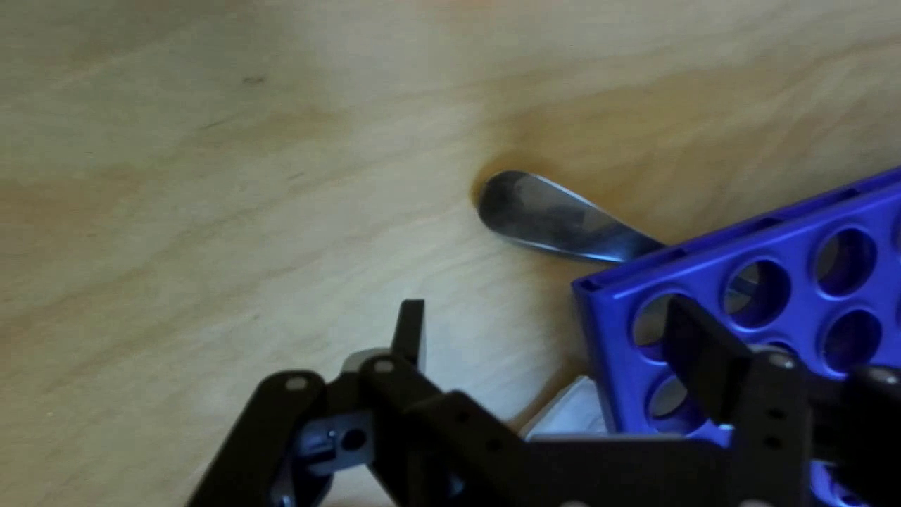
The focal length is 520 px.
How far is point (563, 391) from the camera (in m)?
0.221
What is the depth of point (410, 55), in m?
0.166
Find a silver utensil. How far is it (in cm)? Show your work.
Location: (556, 214)
Opposite edges: (560, 253), (580, 196)
Apparent span = sqrt((580 - 560)^2 + (253 - 196)^2) = 60 px
Physical span ≈ 2.3 cm
Distance from the camera = focal length * physical span / apparent span = 520 * 2.3 / 60 = 19.9 cm
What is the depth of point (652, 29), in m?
0.175
